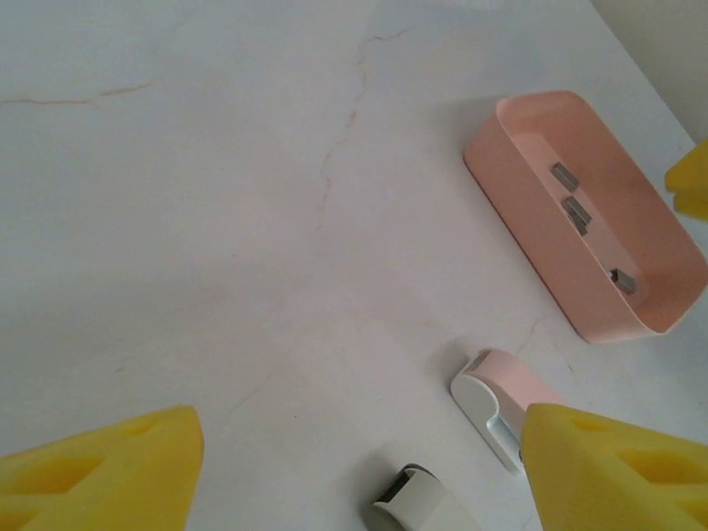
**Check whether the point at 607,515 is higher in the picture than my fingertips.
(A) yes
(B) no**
B

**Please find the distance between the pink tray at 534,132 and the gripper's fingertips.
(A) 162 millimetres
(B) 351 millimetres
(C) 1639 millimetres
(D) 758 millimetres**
B

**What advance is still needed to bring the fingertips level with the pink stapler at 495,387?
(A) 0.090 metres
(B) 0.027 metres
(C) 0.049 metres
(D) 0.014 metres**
A

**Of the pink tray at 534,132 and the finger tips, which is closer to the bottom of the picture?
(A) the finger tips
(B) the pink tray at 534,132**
A

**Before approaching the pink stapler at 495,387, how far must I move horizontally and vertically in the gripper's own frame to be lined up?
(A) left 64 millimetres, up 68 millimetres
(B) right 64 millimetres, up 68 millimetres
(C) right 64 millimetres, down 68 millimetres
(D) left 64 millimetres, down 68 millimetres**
C

